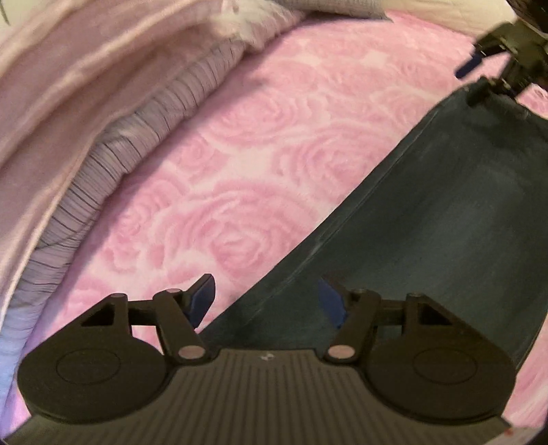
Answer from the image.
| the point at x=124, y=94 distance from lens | 20 cm |
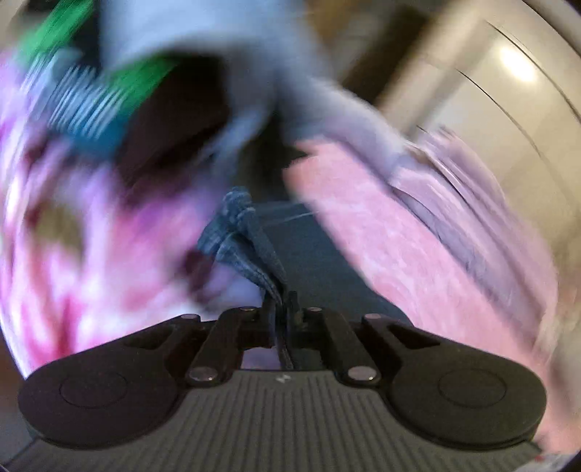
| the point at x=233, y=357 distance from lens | 7 cm |
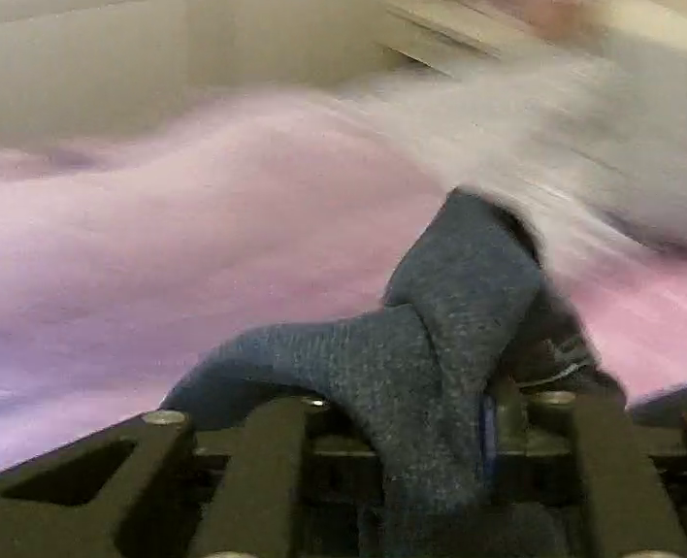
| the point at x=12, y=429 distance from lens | 69 cm |
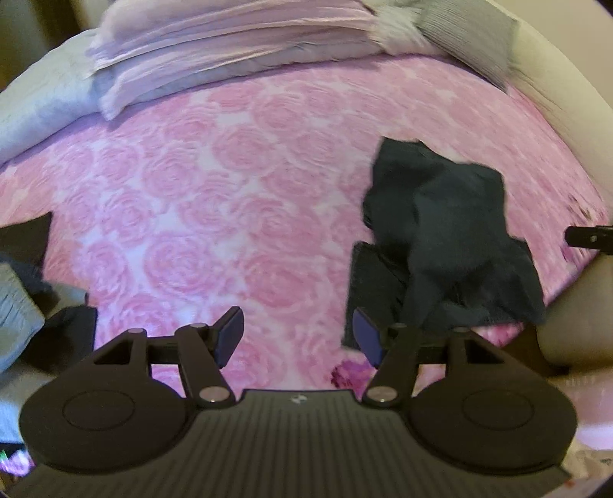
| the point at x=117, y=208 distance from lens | 45 cm |
